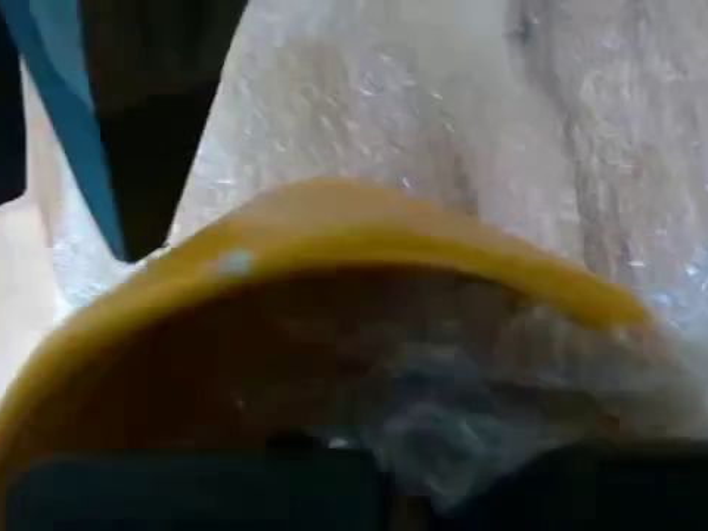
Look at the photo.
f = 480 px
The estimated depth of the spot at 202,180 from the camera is 16.4 cm.
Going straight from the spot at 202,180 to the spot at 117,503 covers 14.2 cm.
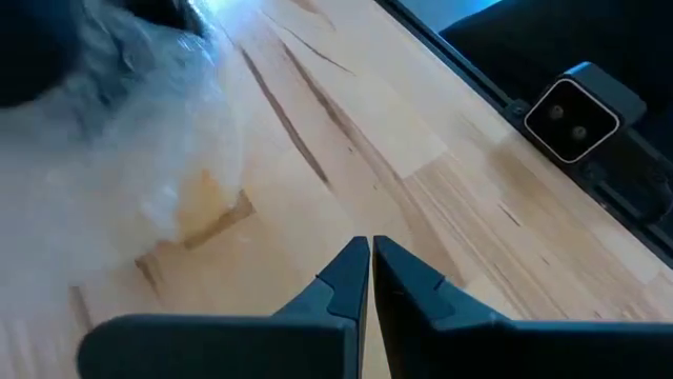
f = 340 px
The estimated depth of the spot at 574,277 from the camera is 19.2 cm.
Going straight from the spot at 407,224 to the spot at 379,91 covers 10.5 cm.
